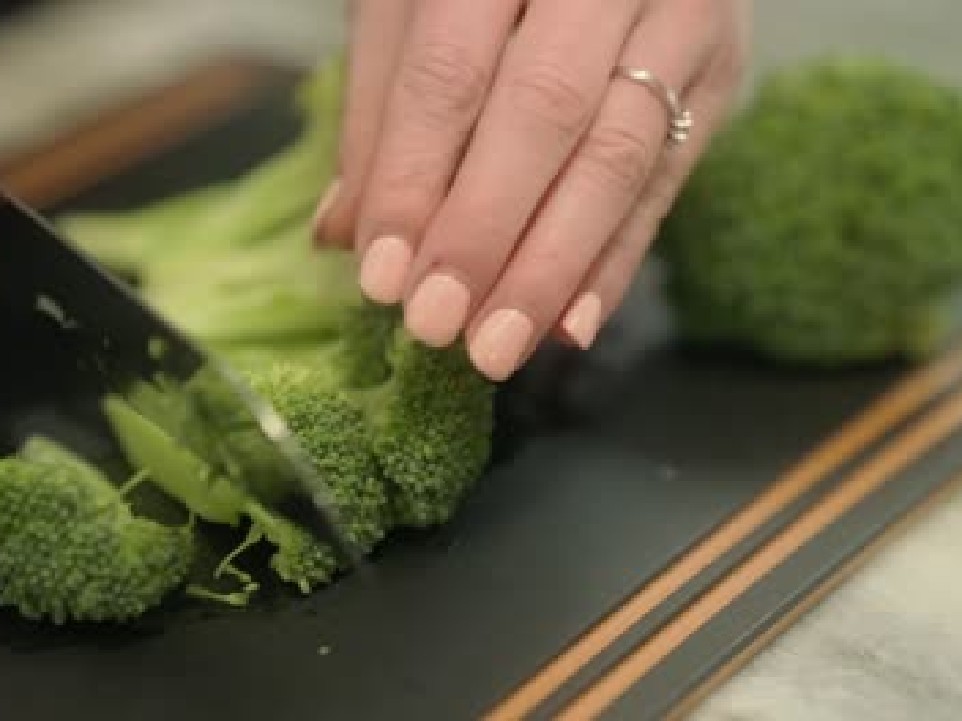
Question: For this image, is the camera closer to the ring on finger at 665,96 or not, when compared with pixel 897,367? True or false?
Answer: true

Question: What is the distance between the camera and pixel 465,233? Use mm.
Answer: Close to 417 mm.

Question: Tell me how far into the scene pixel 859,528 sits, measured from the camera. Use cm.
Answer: The depth is 45.7 cm.

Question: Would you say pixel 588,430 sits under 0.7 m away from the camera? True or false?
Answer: true

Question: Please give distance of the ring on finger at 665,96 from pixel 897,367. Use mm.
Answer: That's roughly 114 mm.

